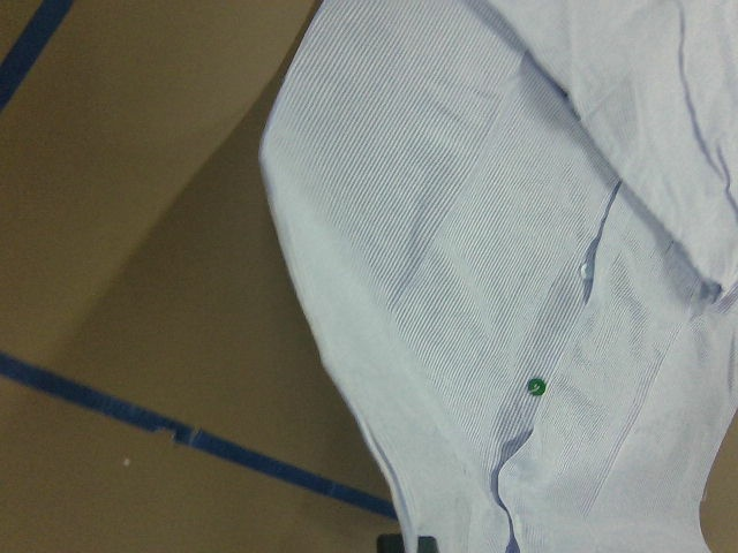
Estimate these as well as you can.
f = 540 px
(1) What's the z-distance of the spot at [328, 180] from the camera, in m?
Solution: 0.300
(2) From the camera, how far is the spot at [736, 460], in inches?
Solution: 21.9
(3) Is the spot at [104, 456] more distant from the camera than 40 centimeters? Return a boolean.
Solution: false
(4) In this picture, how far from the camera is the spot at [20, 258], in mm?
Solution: 249
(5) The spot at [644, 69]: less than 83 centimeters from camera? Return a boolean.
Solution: true
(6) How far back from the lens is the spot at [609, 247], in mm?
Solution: 406
